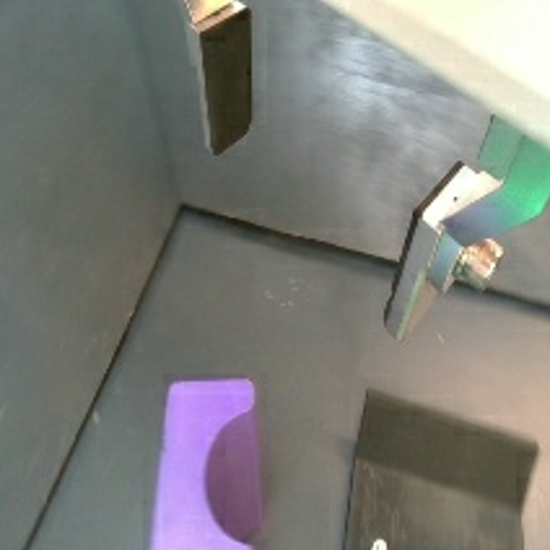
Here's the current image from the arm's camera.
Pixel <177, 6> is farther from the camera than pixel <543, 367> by 0.065 m.
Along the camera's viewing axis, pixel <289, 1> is 0.382 m out.
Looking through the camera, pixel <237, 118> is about 0.163 m away.
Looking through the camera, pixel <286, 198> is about 0.397 m away.
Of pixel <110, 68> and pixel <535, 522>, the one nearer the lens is pixel <535, 522>.
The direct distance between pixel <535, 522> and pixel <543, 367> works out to 0.104 m.
